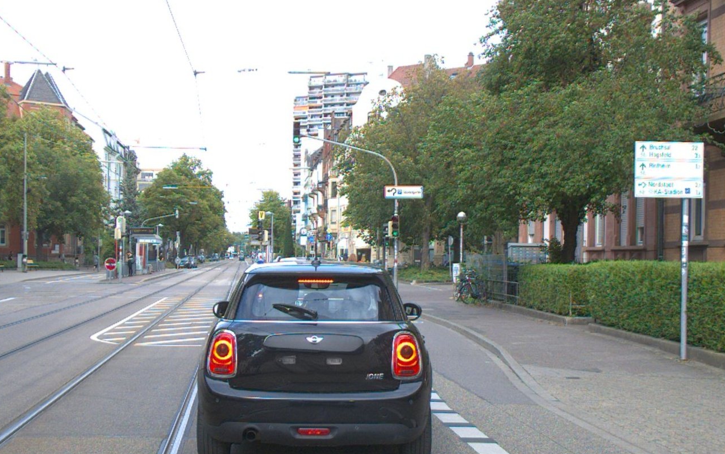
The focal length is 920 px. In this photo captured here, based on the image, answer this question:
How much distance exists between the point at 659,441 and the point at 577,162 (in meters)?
13.1

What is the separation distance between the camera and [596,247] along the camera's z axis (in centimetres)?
3183

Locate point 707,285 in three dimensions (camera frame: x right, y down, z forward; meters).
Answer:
(4.73, 0.77, 12.87)

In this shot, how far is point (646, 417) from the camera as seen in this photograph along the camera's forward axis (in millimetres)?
9218

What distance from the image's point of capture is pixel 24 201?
7294 cm

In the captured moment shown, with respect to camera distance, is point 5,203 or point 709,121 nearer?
point 709,121

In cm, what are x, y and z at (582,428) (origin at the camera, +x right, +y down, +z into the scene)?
(204, 179, 860)

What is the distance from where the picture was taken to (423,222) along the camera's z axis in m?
56.7

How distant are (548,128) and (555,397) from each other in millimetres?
11350

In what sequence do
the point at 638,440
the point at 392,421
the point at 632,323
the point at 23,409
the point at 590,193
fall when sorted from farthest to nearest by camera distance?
the point at 590,193 → the point at 632,323 → the point at 23,409 → the point at 638,440 → the point at 392,421

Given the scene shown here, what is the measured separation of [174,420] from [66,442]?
1378 millimetres

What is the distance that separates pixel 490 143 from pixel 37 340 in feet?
36.4

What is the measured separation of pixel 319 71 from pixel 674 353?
24733 millimetres

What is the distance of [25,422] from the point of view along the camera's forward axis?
8.24m

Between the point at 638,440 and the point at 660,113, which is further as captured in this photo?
the point at 660,113

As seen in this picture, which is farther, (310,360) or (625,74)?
(625,74)

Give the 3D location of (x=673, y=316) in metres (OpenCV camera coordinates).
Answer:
(4.67, 1.28, 14.08)

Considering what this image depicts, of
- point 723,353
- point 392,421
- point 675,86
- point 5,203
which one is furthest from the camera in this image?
point 5,203

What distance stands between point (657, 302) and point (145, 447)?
980 centimetres

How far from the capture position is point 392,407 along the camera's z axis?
6155 mm

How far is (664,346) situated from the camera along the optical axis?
47.5 ft

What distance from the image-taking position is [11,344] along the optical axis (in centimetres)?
1555

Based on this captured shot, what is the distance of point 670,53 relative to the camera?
70.5 ft
